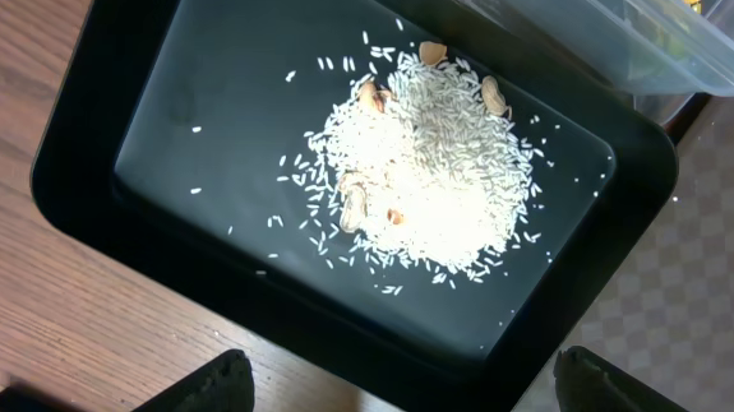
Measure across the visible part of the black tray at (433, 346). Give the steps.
Physical span ≈ 27.2 cm
Edge pixels: (85, 27), (597, 293)
Span in the image = sqrt((597 - 85)^2 + (293 - 27)^2) = 577 px
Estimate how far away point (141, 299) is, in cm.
25.4
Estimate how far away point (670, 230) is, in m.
0.234
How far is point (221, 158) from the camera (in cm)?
23.3
